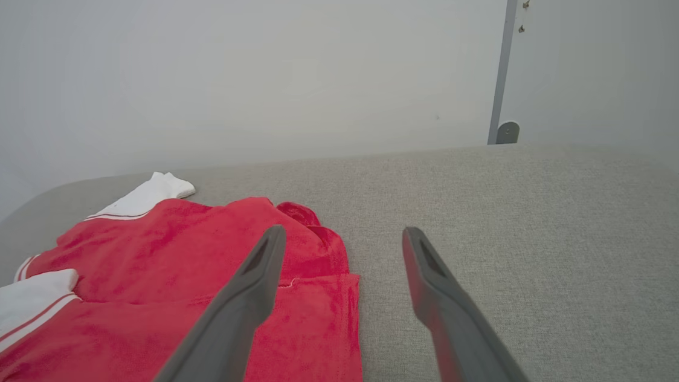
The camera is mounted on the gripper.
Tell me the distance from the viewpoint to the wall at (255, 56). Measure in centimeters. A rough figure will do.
56 centimeters
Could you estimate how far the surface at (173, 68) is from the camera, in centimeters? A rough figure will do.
59 centimeters
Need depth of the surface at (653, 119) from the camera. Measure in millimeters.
620 millimeters
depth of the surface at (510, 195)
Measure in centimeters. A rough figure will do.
33 centimeters
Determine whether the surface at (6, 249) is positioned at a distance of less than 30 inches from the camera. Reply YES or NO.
YES
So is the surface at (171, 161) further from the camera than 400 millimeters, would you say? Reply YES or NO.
YES
